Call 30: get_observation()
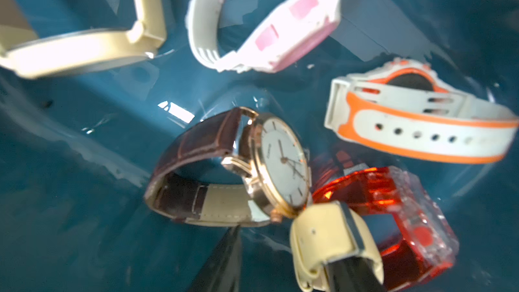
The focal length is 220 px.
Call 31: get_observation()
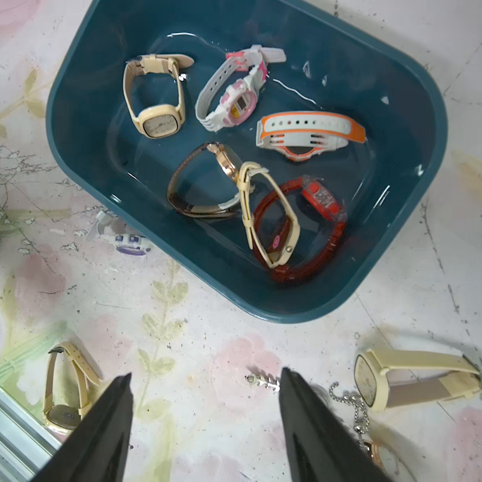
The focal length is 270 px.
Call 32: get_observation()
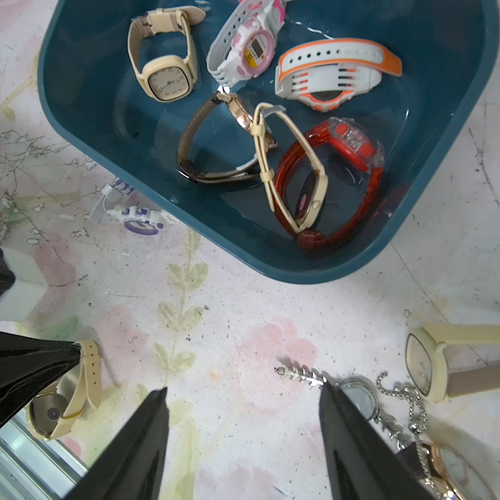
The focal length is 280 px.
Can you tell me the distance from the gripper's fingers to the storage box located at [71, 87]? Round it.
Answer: 23 cm.
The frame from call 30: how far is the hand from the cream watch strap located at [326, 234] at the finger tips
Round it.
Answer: 3 cm.
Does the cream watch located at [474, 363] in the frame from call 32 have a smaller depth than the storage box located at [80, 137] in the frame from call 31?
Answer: Yep.
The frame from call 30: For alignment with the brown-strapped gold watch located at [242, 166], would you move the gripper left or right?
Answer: Left.
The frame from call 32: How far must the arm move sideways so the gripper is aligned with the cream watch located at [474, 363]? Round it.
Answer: Right by 14 cm.
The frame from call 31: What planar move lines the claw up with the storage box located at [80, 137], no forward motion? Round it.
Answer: Left by 10 cm, then up by 6 cm.
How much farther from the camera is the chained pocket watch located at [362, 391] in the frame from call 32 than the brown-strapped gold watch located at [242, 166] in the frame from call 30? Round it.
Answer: 11 cm.
